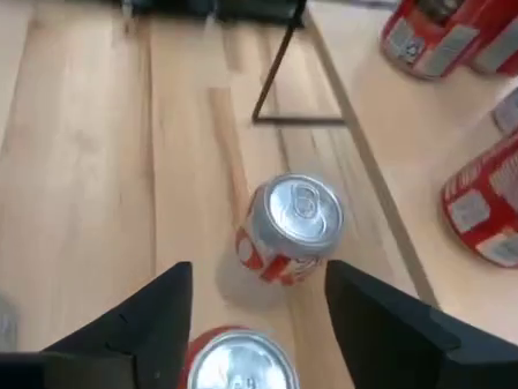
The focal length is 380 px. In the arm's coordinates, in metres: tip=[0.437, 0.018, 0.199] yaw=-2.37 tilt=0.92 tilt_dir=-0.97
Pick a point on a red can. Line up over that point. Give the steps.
Red can: at (240, 372)
Where the gripper would land: (211, 338)
Offset right in the image ≈ 0.014 m
Offset up in the image ≈ -0.015 m
Image right, in the arm's axes = (cos(yaw), sin(yaw)) = (cos(-2.37), sin(-2.37)) = (-0.717, -0.697)
Image up, in the arm's axes = (-sin(yaw), cos(yaw)) = (0.697, -0.717)
Move = offset right × image right + offset up × image up = 0.014 × (-0.717, -0.697) + (-0.015) × (0.697, -0.717) = (-0.020, 0.001) m
Goal = tip + move = (0.437, 0.018) + (-0.020, 0.001) = (0.417, 0.019) m
Length of the move = √((-0.020)² + 0.001²) = 0.02002 m
Lined up before the move (within 0.02 m)? 0.02002 ≥ 0.02, so no
